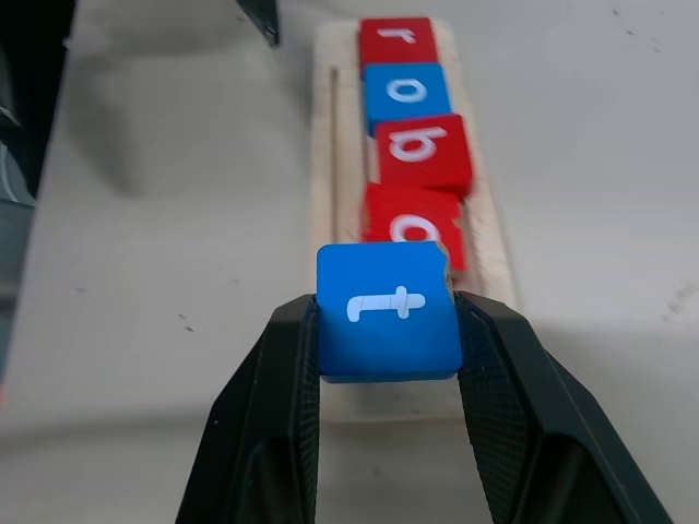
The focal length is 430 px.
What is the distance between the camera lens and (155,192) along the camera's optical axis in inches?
6.18

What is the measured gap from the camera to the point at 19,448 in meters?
0.118

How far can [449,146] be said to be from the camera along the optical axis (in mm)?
141

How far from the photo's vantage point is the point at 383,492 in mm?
102

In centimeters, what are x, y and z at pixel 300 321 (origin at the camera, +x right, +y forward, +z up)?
(-0.8, 8.2, -1.1)

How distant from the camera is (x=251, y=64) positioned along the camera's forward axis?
0.189m

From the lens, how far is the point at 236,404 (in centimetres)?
6.5

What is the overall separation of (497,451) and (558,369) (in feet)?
0.055

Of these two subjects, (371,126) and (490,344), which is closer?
(490,344)

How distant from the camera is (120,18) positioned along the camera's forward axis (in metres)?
0.206

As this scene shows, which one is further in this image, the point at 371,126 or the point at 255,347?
the point at 371,126

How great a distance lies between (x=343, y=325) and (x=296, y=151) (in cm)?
9.5

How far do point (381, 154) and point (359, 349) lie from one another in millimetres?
75

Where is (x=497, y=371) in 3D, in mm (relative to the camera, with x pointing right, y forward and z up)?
(25, 70, -18)

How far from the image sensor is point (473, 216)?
0.465ft

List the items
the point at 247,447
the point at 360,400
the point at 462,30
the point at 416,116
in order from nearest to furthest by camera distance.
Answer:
the point at 247,447 < the point at 360,400 < the point at 416,116 < the point at 462,30

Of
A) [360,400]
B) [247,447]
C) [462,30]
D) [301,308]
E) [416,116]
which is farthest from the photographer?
[462,30]

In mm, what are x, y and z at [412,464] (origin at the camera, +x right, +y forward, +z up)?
(17, 105, -50)

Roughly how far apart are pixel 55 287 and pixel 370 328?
11.2 centimetres

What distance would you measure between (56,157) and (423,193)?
5.56 inches

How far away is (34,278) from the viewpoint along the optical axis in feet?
0.467

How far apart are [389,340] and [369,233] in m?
0.042

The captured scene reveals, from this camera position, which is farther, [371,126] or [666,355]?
[371,126]
